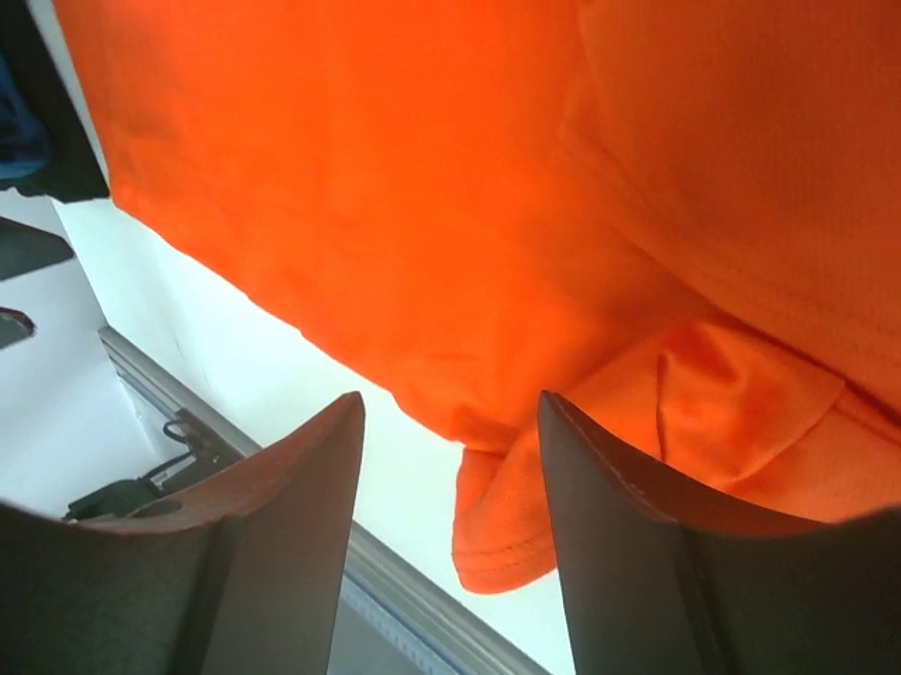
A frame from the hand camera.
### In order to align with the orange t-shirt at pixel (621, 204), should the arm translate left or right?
right

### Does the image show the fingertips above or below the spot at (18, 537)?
above

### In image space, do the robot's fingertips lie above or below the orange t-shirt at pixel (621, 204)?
below

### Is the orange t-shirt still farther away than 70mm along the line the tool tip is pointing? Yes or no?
no

